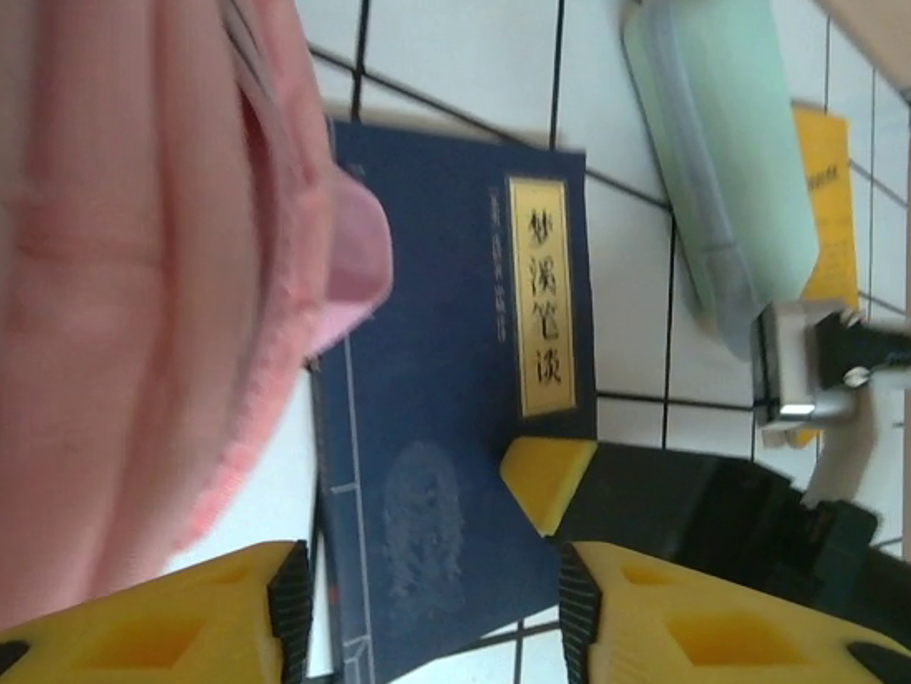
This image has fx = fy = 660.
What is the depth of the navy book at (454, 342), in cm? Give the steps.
Real size ~ 18.4 cm
Edge pixels: (454, 140), (454, 649)
Apparent size = 649 - 140 = 509 px
Depth = focal length * real size / apparent size = 660 * 18.4 / 509 = 23.9 cm
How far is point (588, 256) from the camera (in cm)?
28.2
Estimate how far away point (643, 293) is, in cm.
32.5
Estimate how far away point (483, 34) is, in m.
0.26
